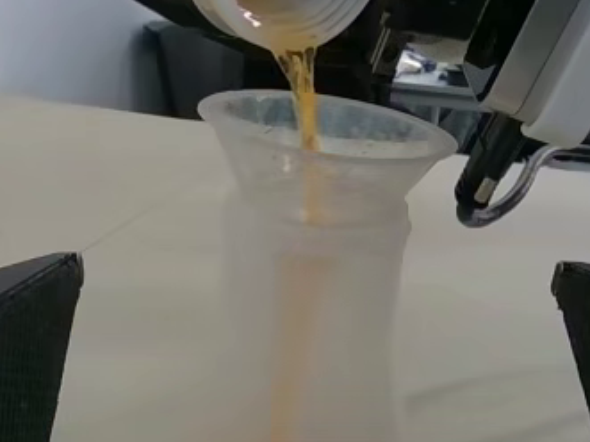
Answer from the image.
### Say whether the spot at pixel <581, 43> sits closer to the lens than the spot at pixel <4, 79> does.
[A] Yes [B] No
[A]

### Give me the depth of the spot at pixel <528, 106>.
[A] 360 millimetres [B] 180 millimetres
[B]

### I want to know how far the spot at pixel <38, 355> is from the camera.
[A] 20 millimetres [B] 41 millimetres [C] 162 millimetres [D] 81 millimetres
[D]

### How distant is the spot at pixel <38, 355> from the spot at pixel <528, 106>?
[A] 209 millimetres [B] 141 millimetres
[B]

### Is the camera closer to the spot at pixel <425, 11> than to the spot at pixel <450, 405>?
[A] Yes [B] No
[A]

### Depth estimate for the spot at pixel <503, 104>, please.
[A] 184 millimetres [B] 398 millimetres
[A]

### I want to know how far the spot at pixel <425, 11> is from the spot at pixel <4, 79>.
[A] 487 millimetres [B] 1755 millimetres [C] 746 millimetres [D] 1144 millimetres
[C]

